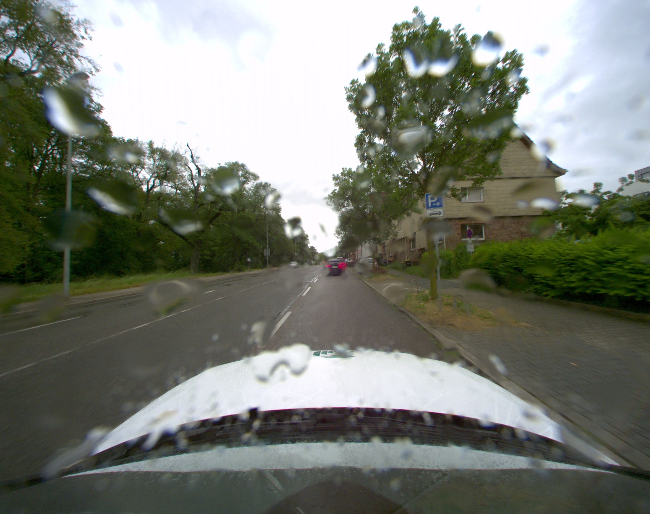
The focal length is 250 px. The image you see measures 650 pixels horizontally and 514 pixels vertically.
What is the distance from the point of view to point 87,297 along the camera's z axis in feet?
40.6

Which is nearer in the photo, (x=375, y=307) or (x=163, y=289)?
(x=375, y=307)

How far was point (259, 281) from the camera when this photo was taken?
1727 cm

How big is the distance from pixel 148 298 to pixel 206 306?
5.42 meters

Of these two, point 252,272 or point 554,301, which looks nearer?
point 554,301

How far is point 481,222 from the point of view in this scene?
17735 mm

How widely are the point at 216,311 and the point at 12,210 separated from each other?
56.3 ft

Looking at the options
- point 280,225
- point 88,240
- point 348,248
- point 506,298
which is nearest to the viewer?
point 506,298

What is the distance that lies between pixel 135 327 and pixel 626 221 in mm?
26542

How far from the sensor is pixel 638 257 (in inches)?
186

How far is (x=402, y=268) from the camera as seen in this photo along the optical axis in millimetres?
23480

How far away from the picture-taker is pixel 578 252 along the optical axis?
5946mm

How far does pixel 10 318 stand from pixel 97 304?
2.23 metres

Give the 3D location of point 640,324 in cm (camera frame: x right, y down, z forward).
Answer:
(568, 120, 436)

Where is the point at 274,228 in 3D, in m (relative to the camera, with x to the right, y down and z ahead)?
(-12.56, -6.96, 61.98)

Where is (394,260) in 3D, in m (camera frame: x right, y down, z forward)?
(9.35, 0.42, 33.29)

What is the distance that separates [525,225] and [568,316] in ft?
52.4

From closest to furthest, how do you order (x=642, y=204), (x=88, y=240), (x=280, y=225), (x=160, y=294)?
(x=160, y=294) → (x=642, y=204) → (x=88, y=240) → (x=280, y=225)

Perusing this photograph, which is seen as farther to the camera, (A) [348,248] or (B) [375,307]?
(A) [348,248]

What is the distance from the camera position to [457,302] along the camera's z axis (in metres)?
6.49

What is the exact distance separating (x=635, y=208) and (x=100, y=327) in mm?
24262

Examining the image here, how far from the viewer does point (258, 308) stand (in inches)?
303

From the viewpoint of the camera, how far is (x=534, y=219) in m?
17.7
